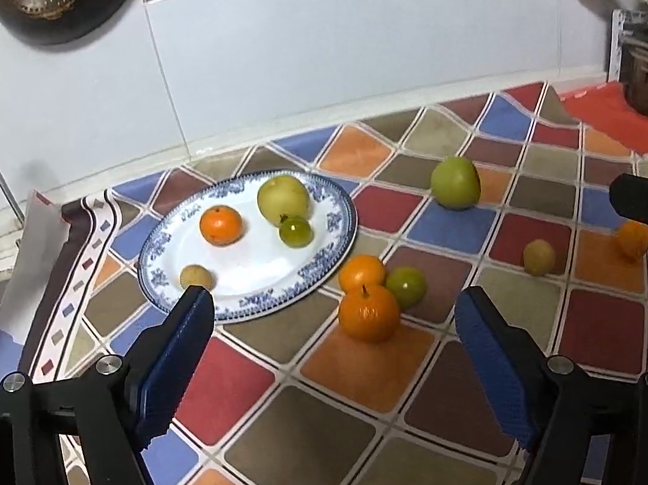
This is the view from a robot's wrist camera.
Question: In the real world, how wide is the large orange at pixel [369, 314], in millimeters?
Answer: The large orange at pixel [369, 314]: about 40 mm.

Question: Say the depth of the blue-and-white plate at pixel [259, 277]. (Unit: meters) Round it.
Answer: Estimated at 0.30 m.

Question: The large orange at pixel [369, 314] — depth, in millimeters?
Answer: 221 mm, roughly.

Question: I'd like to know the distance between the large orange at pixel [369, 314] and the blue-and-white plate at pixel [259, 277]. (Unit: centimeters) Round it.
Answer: ~12 cm

